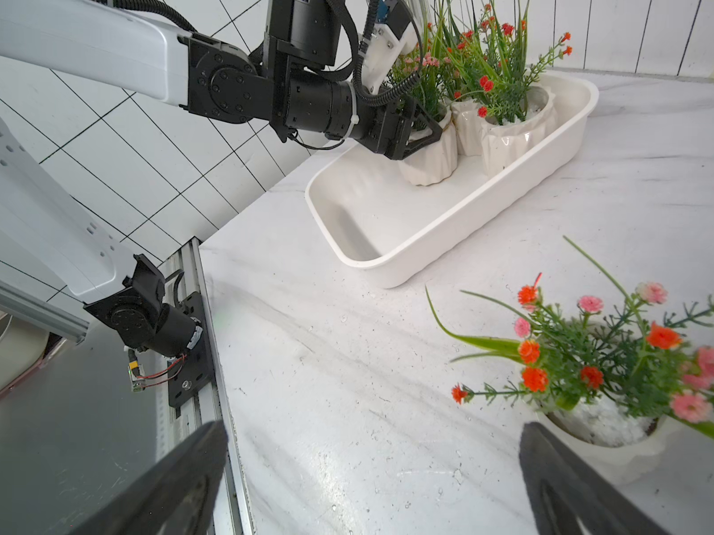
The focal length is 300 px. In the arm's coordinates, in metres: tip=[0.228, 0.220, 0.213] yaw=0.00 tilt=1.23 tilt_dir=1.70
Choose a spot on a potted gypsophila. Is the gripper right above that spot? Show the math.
Potted gypsophila: pixel (616, 381)
Spot straight below the gripper: (462, 512)
Offset right in the image ≈ 0.097 m
Offset up in the image ≈ 0.033 m
Image right, in the arm's axes = (cos(yaw), sin(yaw)) = (cos(0.00), sin(0.00)) = (1.000, 0.000)
Image up, in the arm's axes = (-sin(yaw), cos(yaw)) = (0.000, 1.000)
Move = offset right * image right + offset up * image up = 0.097 * (1.000, 0.000) + 0.033 * (0.000, 1.000) = (0.097, 0.033) m
Goal = tip + move = (0.228, 0.220) + (0.097, 0.033) = (0.325, 0.253) m
Distance to move = sqrt(0.097^2 + 0.033^2) = 0.102 m
Lined up (within 0.02 m)? 0.102 >= 0.02, so no
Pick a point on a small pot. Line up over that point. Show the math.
Small pot: pixel (506, 140)
Spot straight below the gripper: (462, 512)
Offset right in the image ≈ 0.126 m
Offset up in the image ≈ 0.316 m
Image right, in the arm's axes = (cos(yaw), sin(yaw)) = (cos(0.00), sin(0.00)) = (1.000, 0.000)
Image up, in the arm's axes = (-sin(yaw), cos(yaw)) = (0.000, 1.000)
Move = offset right * image right + offset up * image up = 0.126 * (1.000, 0.000) + 0.316 * (0.000, 1.000) = (0.126, 0.316) m
Goal = tip + move = (0.228, 0.220) + (0.126, 0.316) = (0.354, 0.536) m
Distance to move = sqrt(0.126^2 + 0.316^2) = 0.340 m
Already lined up (within 0.02 m)? 0.340 >= 0.02, so no
